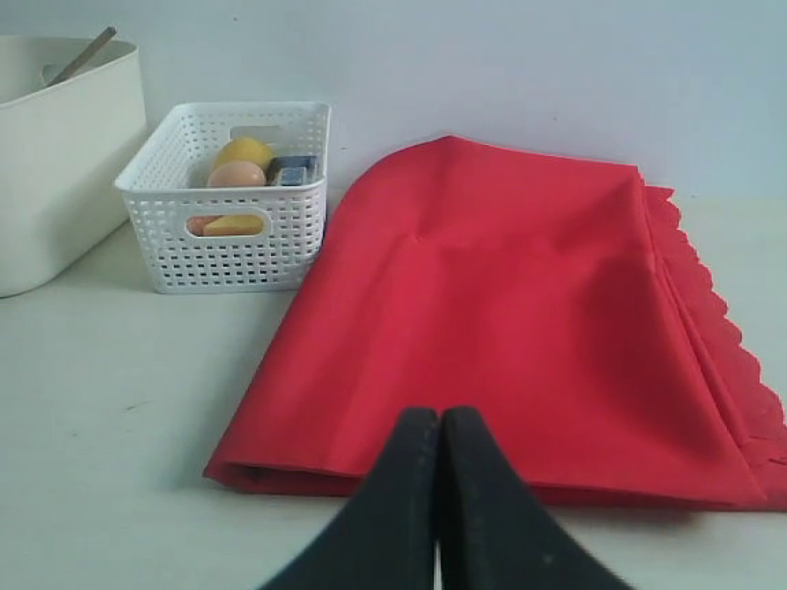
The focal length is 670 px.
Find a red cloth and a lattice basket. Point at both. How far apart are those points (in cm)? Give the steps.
Red cloth: at (524, 288), depth ≈ 51.3 cm
Lattice basket: at (178, 264), depth ≈ 50.8 cm
Gap in the image plane ≈ 26.1 cm
Depth gap = 51.3 − 50.8 = 0.5 cm
Total distance = √(gap in the image plane² + depth gap²) = √(26.1² + 0.5²) = 26.1 cm
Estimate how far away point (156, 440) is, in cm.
38.4
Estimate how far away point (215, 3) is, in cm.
61.9
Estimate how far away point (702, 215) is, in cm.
65.1
